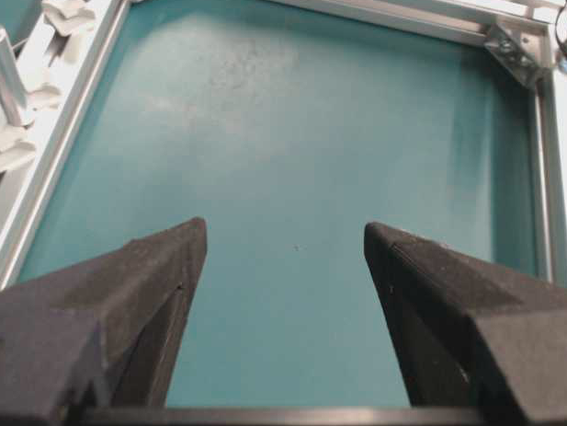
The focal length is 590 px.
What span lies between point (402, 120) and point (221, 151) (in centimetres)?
10.4

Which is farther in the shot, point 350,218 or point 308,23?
point 308,23

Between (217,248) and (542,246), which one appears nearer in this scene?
(217,248)

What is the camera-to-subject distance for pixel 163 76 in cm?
31.5

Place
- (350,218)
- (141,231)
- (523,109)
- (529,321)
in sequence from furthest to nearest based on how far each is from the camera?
(523,109) → (350,218) → (141,231) → (529,321)

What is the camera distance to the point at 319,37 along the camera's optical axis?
346mm

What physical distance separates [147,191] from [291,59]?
118mm

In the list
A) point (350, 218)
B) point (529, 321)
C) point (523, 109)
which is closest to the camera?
point (529, 321)

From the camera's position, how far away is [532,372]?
0.087m

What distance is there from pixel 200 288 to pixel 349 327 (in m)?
0.070

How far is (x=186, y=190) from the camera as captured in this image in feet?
0.936

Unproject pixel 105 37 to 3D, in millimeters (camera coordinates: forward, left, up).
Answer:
(303, 93, 92)

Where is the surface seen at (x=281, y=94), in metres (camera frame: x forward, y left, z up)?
(0.322, 0.001, 0.065)

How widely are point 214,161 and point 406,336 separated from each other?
0.182 metres

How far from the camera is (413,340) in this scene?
132 mm

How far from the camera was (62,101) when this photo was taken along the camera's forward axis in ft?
0.858

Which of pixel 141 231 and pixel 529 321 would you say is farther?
pixel 141 231

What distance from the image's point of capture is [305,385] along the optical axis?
0.821 feet

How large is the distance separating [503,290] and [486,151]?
0.239m

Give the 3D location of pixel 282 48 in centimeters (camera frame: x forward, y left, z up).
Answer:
(33.8, 0.1, 9.5)

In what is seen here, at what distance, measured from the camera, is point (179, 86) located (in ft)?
1.030

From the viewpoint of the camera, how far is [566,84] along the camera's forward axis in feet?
1.045

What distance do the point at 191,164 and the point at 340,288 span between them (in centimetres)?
9.6
